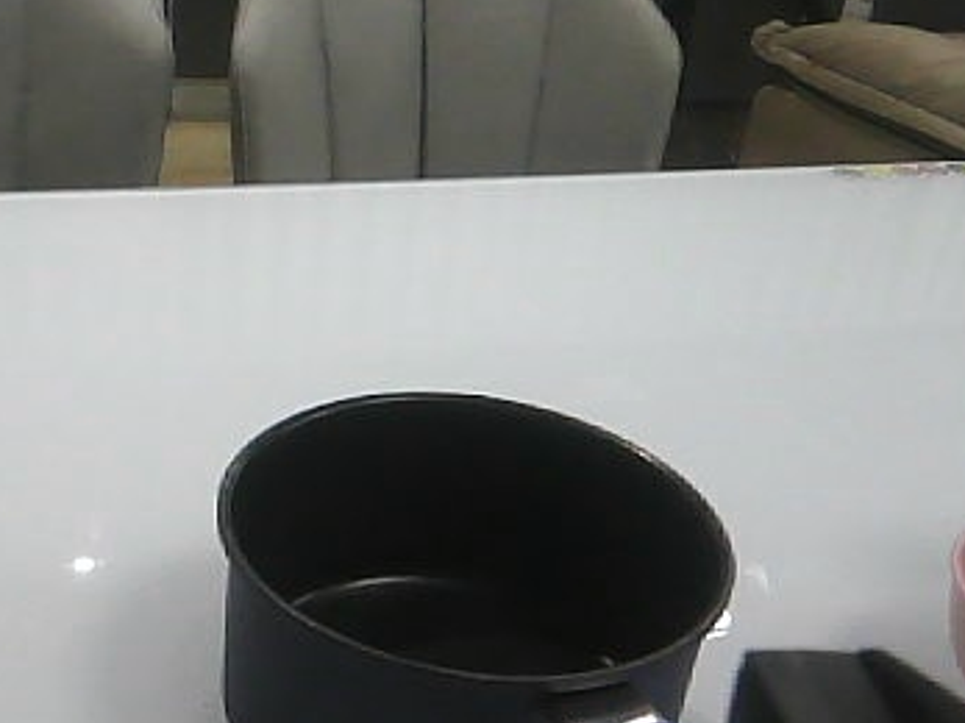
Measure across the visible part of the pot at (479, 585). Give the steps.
True size ~ 14.9 cm
Edge pixels: (226, 631), (707, 631)
Size in pixels = 707 - 226 = 481 px
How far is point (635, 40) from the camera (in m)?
1.382
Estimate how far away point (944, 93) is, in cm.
167.0
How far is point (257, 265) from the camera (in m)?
0.844
